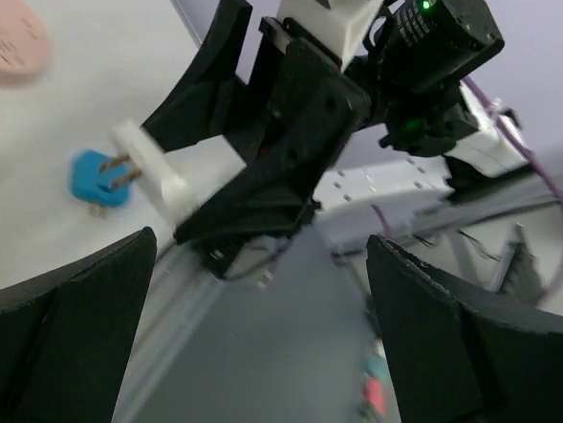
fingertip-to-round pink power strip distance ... 37.0cm.
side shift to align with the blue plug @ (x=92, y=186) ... Left by 19.1cm.
